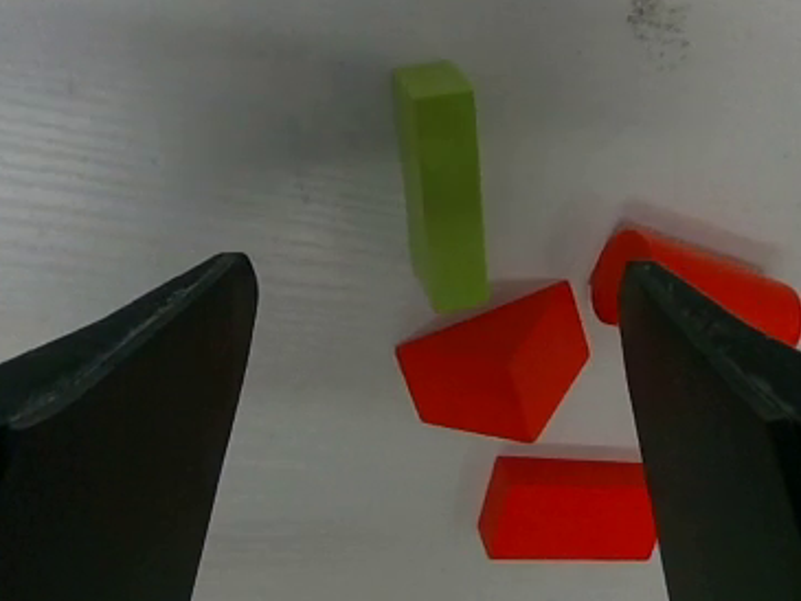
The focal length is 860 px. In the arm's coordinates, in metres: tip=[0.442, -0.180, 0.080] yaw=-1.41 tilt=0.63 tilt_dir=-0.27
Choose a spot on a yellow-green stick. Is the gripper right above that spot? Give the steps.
Yellow-green stick: pixel (440, 185)
Going straight down, the gripper lands at: (375, 180)
Gap right in the picture ≈ 0.009 m
Gap up in the picture ≈ 0.006 m
Picture right, in the arm's axes = (cos(yaw), sin(yaw)) = (cos(-1.41), sin(-1.41)) = (0.160, -0.987)
Picture up, in the arm's axes = (-sin(yaw), cos(yaw)) = (0.987, 0.160)
Move = gap right × picture right + gap up × picture up = 0.009 × (0.160, -0.987) + 0.006 × (0.987, 0.160) = (0.007, -0.008) m
Target = tip + move = (0.442, -0.180) + (0.007, -0.008) = (0.449, -0.188) m
Distance to move = √(0.007² + (-0.008)²) = 0.011 m
Lined up (within 0.02 m)? 0.011 < 0.02, so yes
